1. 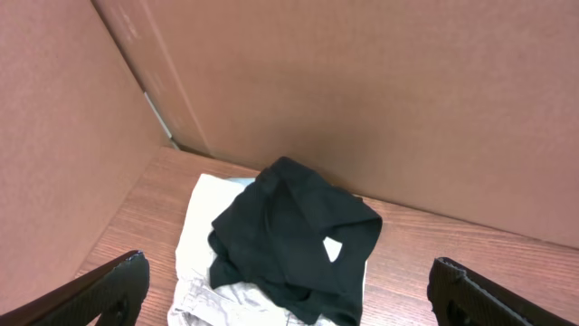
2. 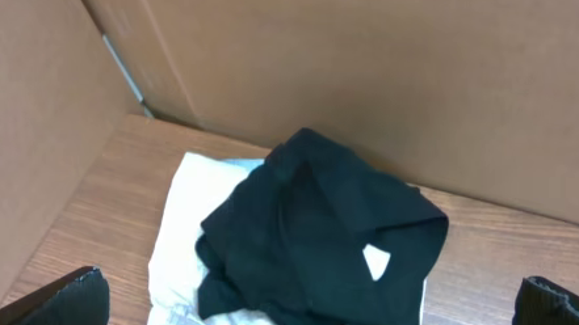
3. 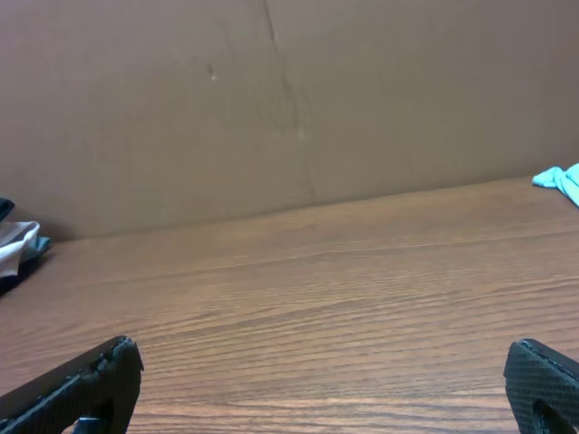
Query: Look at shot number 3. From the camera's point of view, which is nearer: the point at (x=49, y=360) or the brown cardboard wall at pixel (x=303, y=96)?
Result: The point at (x=49, y=360).
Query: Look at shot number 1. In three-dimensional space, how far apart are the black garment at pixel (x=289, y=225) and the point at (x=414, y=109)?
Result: About 21.3 cm.
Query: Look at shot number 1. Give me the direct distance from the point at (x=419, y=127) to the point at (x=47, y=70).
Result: About 48.8 cm.
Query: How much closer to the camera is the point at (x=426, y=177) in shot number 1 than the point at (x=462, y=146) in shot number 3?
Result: 8.6 cm.
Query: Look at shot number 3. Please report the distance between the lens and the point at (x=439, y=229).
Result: About 48.7 cm.
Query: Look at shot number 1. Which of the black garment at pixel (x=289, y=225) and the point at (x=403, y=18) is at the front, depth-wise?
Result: The point at (x=403, y=18).
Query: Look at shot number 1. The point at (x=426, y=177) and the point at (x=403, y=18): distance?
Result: About 28.4 cm.
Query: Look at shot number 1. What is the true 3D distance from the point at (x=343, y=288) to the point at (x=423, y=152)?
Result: About 22.2 cm.
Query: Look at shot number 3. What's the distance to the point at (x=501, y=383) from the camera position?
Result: About 27.6 cm.
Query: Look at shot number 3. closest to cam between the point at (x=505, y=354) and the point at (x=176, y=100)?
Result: The point at (x=505, y=354).
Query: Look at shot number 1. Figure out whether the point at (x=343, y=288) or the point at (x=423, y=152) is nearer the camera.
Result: The point at (x=343, y=288).
